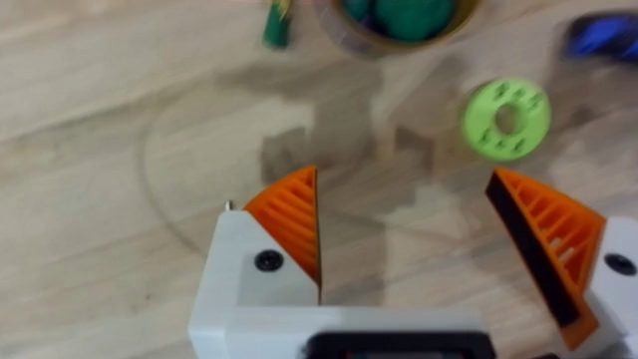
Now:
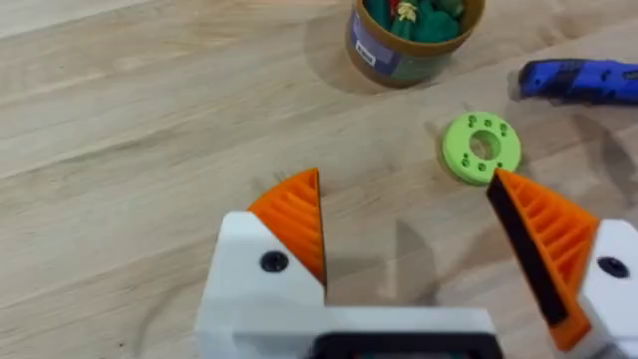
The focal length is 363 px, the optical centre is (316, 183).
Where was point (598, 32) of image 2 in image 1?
out of view
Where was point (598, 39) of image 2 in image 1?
out of view
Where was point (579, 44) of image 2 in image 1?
out of view
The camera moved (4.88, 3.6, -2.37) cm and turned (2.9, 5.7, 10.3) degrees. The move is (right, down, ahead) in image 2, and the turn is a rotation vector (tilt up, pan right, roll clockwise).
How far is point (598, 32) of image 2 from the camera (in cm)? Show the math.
Match in image 1: out of view, so can't triangulate
Depth ≈ 39.1 cm
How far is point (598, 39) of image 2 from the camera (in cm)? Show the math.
Match in image 1: out of view, so can't triangulate
Depth ≈ 38.9 cm
